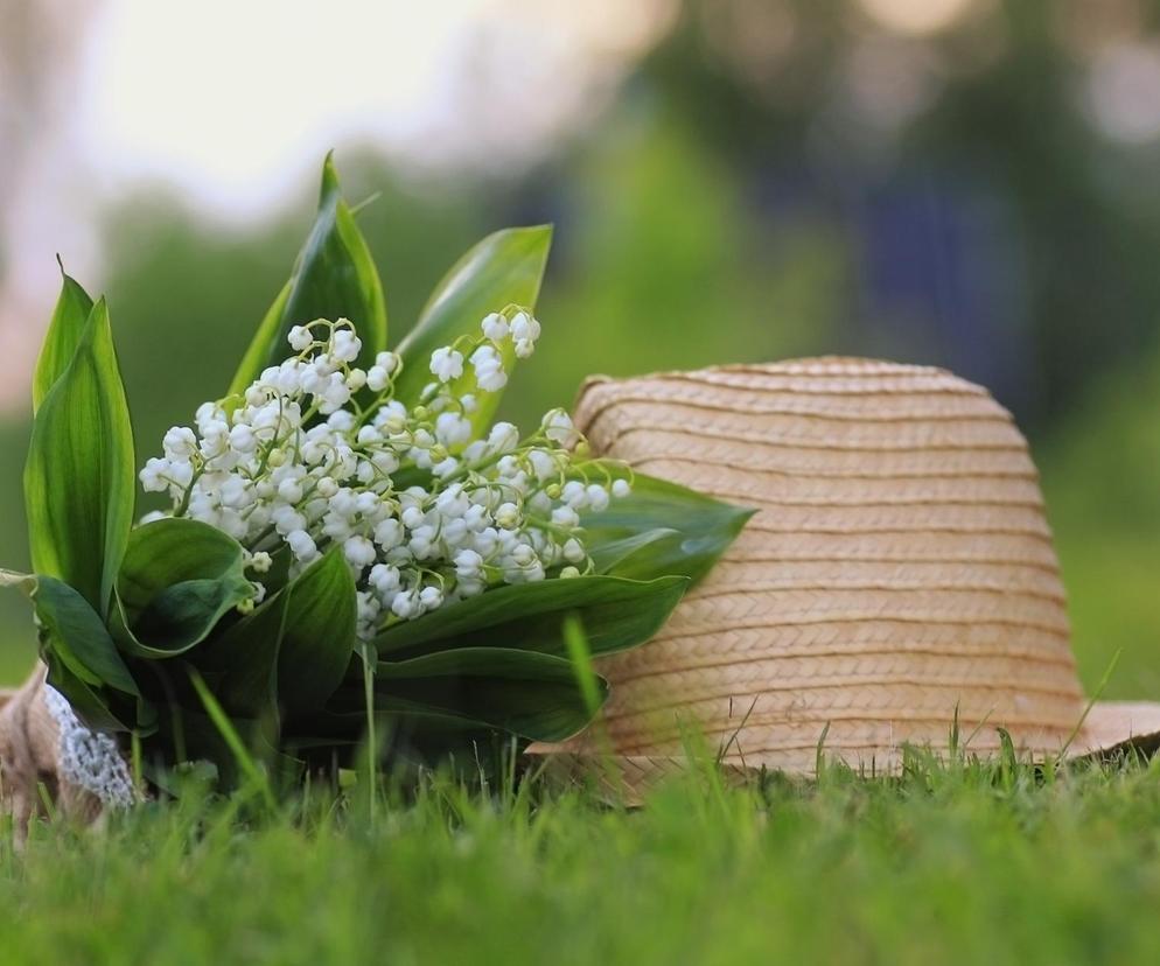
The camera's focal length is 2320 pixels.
> Distance between the cluster of white flowers at (389, 471) and the green leaf at (83, 470) please
A. 5.7 inches B. 8.8 inches C. 3.7 inches D. 13.6 inches
C
> Depth to the white lace fabric, please.
A. 8.0 inches B. 29.0 inches C. 15.2 inches D. 55.3 inches
B
> Find the depth of the green leaf at (83, 470).
A. 15.9 inches B. 28.0 inches
B
> what depth is the hat crown at
A. 18.1 inches B. 96.9 inches C. 31.6 inches D. 55.4 inches
C
